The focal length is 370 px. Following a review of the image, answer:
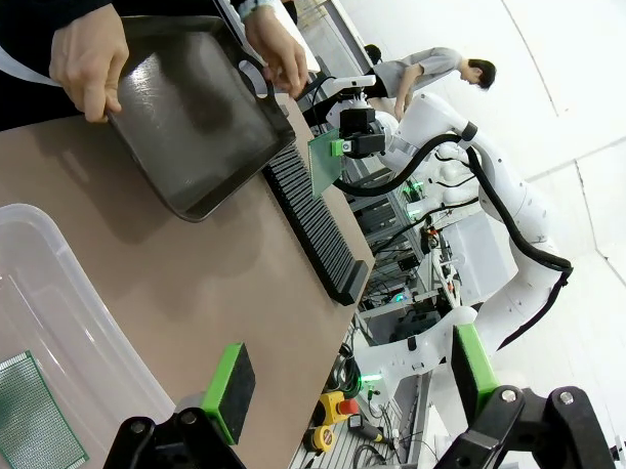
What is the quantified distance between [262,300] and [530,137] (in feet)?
13.406

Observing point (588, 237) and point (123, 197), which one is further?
point (588, 237)

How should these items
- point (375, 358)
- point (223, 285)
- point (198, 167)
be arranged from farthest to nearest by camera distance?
1. point (375, 358)
2. point (223, 285)
3. point (198, 167)

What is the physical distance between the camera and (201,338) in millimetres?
472

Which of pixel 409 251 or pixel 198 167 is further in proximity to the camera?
pixel 409 251

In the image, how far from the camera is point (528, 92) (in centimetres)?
340.9

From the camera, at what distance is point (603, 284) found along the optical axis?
129.25 inches

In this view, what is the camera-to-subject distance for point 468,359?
0.361 ft

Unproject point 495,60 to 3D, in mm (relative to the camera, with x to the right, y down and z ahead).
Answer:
(1976, -1890, 3399)

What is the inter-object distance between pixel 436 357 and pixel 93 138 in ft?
3.147

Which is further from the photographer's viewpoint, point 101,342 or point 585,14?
point 585,14

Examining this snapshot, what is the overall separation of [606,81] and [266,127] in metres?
4.368

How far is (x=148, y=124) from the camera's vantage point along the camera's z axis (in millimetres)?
430

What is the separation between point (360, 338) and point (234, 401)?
109.9cm

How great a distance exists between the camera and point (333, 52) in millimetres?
3749

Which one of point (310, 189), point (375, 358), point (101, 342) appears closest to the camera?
point (101, 342)

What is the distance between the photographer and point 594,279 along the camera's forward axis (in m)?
3.458

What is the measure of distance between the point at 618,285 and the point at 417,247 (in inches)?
106.45

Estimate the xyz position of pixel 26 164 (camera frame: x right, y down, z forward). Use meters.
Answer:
(-0.318, -0.079, 0.321)

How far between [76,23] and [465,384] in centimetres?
42.7

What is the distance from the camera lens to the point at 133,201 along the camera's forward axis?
1.483 ft

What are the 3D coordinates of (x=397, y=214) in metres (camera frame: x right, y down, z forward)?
(0.589, -0.141, 2.563)

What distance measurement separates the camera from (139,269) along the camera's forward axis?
42.6cm
